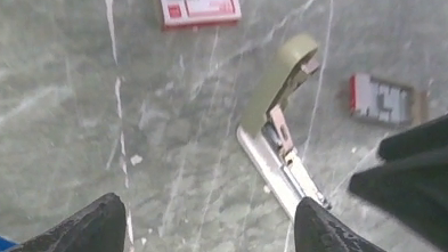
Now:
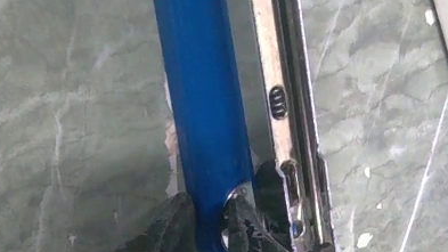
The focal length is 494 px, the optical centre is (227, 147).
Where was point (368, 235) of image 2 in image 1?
out of view
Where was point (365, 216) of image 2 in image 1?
out of view
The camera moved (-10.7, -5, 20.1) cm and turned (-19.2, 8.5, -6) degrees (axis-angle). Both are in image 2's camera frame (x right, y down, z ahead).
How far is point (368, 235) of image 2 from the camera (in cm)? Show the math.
In image 1: out of view, so can't triangulate
Depth by eye ≈ 20.2 cm
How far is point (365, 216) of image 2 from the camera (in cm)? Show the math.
In image 1: out of view, so can't triangulate
Depth by eye ≈ 19.9 cm
